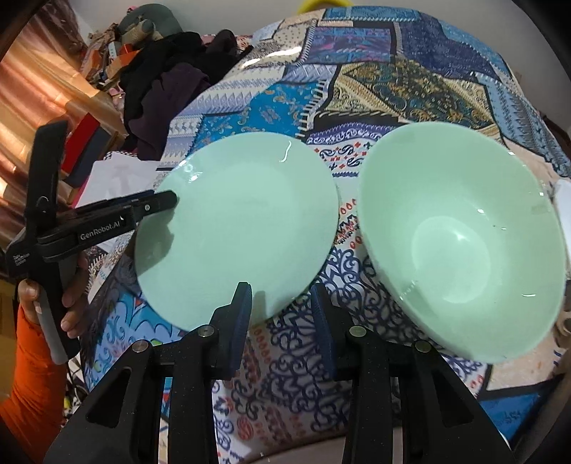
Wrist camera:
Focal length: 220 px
What is the depth value of the surface at (248, 338)?
[A] 7.6 inches
[B] 5.3 inches
B
From where this photo was taken, how far away is the surface at (197, 336)?
[A] 6.4 inches
[B] 2.9 inches
B
I'd like the distance from the camera to the surface at (295, 313).
[A] 11.1 inches
[B] 5.1 inches
B
Of the surface at (267, 344) and the surface at (144, 346), which has the smaller depth?
[A] the surface at (267, 344)
[B] the surface at (144, 346)
B
For this photo, is the surface at (445, 322) or the surface at (291, 148) closer to the camera?
[A] the surface at (445, 322)
[B] the surface at (291, 148)
A
How much distance lies between the surface at (144, 346) and the surface at (267, 344), point to point?
[A] 1.6 inches
[B] 3.2 inches
B
